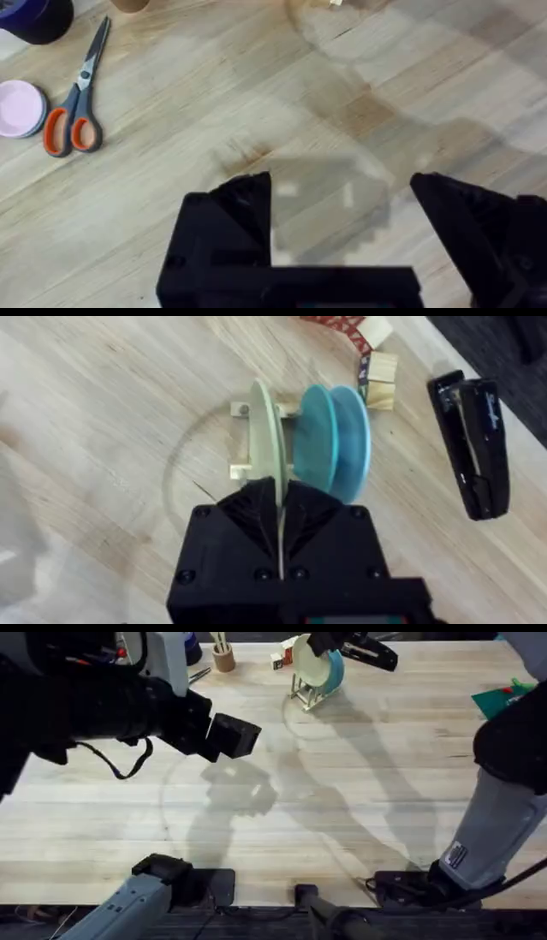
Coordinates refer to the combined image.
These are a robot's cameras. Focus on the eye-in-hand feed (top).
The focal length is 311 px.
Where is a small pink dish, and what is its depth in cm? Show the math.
Position in the image: (18, 108)
Opposite edges: (24, 80), (24, 137)
Size in pixels = 137 - 80 = 57 px
True size ~ 7.8 cm
Distance = focal length * true size / size in pixels = 311 * 7.8 / 57 = 42.6 cm
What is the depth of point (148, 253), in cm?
41.8
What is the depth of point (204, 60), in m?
0.444
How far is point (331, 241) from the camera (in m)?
0.414
